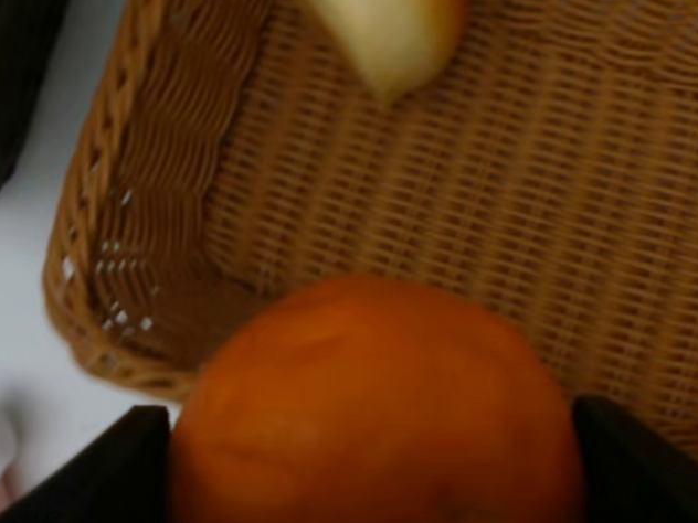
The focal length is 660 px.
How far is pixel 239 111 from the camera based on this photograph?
25.6cm

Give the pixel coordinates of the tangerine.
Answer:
(370, 405)

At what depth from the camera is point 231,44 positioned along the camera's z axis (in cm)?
24.4

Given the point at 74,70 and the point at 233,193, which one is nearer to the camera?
the point at 233,193

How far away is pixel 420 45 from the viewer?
0.23 metres

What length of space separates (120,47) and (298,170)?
0.246 feet

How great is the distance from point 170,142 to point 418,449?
0.17 m

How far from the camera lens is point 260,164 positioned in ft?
0.83

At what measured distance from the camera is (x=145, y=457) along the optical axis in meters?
0.11

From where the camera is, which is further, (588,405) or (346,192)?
(346,192)

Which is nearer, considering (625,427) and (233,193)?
(625,427)

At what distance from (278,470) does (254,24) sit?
7.93 inches

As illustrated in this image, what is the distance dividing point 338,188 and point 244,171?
0.04m

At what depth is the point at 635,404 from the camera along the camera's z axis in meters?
0.24

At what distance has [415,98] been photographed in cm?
25.4

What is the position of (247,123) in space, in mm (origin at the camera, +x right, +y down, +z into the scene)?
(-39, -53, 256)

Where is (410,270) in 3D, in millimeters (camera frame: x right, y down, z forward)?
(23, 4, 250)

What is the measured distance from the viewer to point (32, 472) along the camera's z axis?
0.28 m
